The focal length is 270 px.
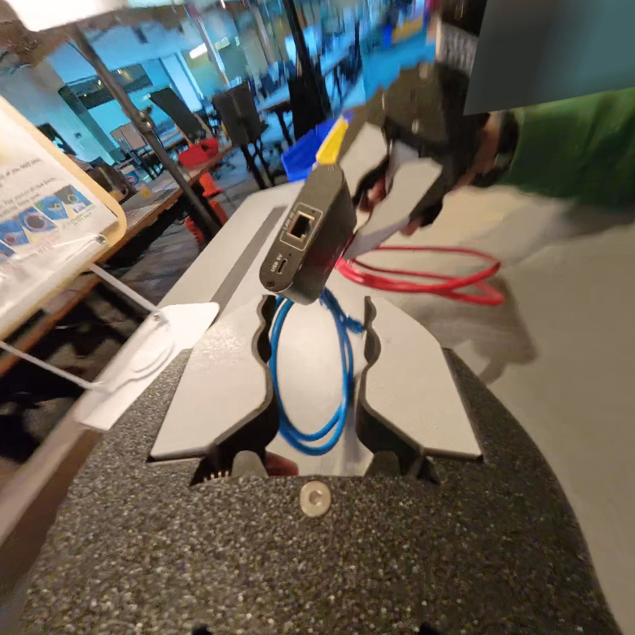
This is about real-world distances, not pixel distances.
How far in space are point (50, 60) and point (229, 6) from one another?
3249mm

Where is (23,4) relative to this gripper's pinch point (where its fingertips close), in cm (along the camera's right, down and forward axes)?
(-44.0, -46.0, 25.6)

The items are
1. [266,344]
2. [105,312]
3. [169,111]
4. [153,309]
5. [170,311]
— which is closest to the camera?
[266,344]

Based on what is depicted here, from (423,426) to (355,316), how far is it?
0.27 meters

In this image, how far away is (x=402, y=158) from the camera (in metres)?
0.21

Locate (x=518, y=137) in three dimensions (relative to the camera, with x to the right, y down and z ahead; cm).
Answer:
(17.3, -15.5, 23.0)

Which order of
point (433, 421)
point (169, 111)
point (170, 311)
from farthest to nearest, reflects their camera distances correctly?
point (169, 111)
point (170, 311)
point (433, 421)

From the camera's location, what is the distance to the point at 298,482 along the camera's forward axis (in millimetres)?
52

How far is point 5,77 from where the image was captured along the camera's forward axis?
4.30 m

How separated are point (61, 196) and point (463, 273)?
0.54 metres

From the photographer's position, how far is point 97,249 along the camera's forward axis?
38.7cm

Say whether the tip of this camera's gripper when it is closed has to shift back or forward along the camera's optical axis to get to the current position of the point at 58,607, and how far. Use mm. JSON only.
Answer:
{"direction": "back", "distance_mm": 104}

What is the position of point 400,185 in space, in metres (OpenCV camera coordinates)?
(0.061, -0.096, 0.194)

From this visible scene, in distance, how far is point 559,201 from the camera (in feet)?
1.09

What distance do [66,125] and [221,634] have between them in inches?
297.31

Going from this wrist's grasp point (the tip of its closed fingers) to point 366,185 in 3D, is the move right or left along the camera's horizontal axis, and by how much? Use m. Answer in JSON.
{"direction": "right", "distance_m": 0.039}

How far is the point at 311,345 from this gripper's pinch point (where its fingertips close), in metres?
0.19

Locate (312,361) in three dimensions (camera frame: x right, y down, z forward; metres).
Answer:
(-0.006, 0.052, 0.313)

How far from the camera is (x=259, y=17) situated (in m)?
4.77

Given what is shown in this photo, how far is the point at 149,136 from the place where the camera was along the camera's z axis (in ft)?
1.94

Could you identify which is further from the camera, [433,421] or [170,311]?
[170,311]

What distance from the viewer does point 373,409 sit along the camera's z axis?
71mm

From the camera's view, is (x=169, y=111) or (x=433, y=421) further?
(x=169, y=111)

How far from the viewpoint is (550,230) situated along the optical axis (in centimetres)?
31.8

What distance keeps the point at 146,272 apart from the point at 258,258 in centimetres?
325.1

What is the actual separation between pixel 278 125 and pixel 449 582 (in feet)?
18.73
